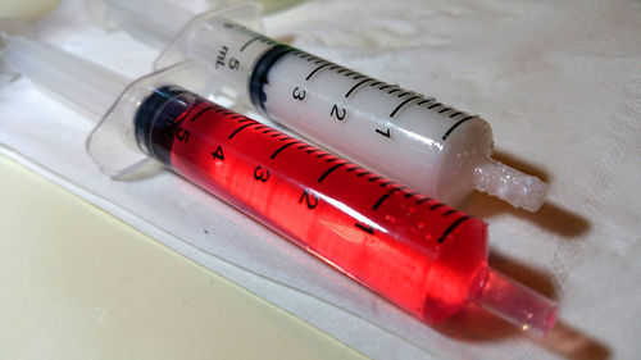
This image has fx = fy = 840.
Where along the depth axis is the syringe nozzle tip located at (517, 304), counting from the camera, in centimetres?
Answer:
10.1 centimetres from the camera.
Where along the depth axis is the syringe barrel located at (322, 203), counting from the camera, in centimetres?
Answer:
11.2 centimetres from the camera.
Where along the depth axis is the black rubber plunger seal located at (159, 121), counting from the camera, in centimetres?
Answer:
13.1 centimetres from the camera.
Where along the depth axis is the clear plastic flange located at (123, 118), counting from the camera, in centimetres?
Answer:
13.5 centimetres from the camera.
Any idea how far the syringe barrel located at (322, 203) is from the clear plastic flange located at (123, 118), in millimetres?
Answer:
The distance is about 41 millimetres.
